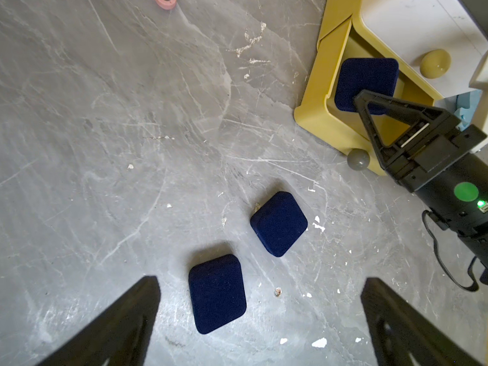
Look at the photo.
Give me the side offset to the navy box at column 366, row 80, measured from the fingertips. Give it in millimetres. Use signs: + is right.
129

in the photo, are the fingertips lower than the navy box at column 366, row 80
yes

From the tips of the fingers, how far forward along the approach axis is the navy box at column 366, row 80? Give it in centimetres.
21

